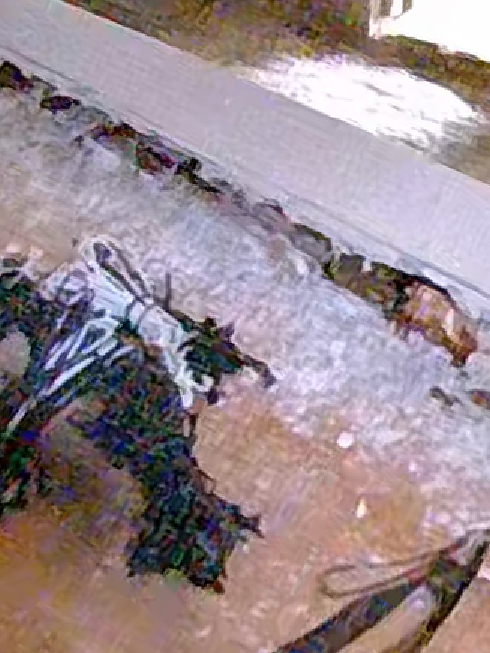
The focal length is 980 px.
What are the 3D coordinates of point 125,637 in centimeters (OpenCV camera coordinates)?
(-5.7, 14.5, 49.7)

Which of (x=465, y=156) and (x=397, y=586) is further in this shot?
(x=465, y=156)

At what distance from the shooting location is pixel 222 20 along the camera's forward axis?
272.7 centimetres

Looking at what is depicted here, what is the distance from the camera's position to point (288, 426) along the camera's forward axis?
604 millimetres

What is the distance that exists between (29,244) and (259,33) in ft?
7.06

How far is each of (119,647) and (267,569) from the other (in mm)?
84

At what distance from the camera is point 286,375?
640 mm

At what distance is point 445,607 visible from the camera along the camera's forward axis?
521 mm

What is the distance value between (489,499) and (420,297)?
14.2 centimetres

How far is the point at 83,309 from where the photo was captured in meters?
0.59

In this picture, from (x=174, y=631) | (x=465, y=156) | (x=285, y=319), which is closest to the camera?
(x=174, y=631)

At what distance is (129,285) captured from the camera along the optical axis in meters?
0.63

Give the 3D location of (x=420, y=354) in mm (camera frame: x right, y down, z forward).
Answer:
(115, 17, 654)

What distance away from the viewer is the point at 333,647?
1.646 ft

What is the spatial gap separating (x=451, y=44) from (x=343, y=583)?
2.44 meters

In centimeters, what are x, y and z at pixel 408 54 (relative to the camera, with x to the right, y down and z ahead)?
(46.7, -77.2, 270.0)

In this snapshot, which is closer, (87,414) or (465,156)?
(87,414)

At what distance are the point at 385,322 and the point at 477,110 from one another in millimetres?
2019

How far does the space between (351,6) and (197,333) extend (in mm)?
2308

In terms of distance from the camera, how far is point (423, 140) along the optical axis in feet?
8.08

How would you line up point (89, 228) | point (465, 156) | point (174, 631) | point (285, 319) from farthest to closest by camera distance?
point (465, 156) → point (89, 228) → point (285, 319) → point (174, 631)

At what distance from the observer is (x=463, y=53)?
106.20 inches

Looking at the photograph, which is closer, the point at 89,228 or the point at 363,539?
the point at 363,539
